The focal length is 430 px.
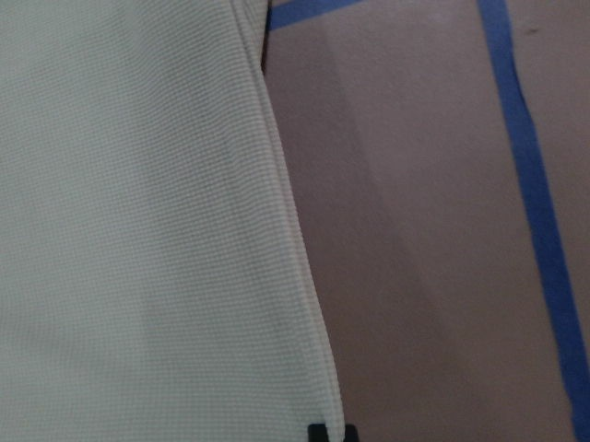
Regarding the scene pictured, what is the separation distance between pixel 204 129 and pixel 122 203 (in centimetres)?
5.4

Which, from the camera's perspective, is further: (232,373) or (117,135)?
(117,135)

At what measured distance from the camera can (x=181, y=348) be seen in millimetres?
186

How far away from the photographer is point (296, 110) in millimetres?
185

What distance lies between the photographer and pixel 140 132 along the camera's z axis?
0.196m

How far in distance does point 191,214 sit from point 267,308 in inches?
2.11

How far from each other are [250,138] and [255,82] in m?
0.023

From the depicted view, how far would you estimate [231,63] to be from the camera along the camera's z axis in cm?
17.4

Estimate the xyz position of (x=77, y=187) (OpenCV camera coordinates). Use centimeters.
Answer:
(-10.5, -1.6, 20.5)

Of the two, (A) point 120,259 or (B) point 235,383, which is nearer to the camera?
(B) point 235,383

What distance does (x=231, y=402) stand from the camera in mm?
177

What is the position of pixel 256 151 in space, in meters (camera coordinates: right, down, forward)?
(-0.016, -0.027, 0.168)

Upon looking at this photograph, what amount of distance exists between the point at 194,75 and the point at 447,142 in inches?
4.34

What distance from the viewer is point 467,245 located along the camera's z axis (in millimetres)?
169

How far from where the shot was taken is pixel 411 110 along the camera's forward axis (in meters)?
0.175

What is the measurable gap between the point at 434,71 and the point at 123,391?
195mm

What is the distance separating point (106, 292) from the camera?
199mm

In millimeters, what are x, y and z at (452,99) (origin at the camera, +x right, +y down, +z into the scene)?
(63, -48, 172)

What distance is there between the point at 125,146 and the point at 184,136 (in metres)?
0.032

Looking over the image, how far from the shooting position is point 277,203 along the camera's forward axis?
0.164m

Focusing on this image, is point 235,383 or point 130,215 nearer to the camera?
point 235,383
